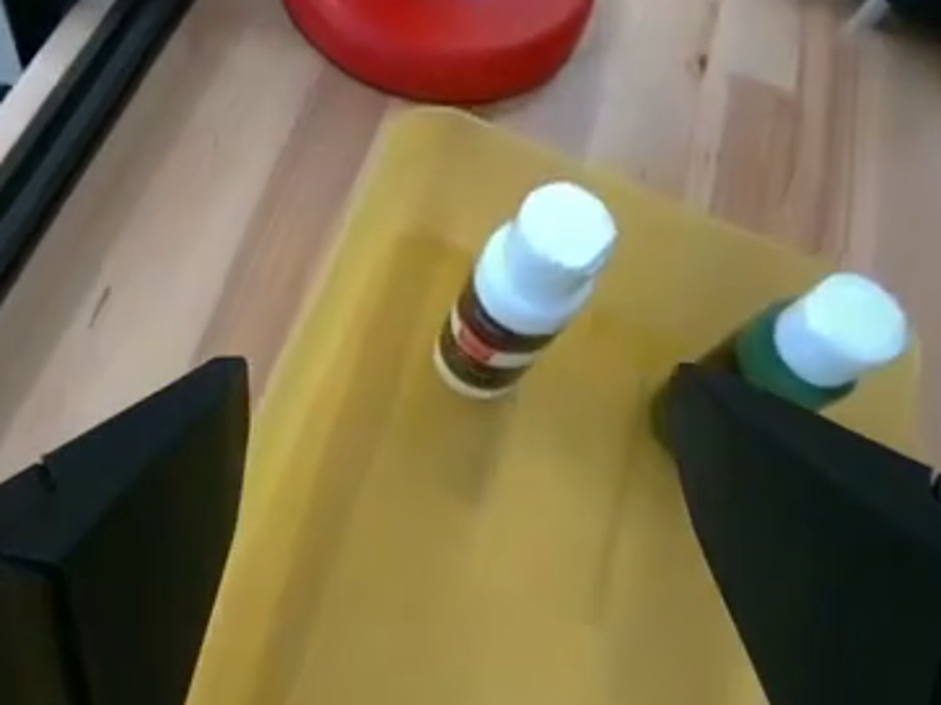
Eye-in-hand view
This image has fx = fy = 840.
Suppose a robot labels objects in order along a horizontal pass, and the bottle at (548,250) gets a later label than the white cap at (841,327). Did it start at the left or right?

Right.

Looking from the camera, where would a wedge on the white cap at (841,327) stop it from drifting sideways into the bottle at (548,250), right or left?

Left.

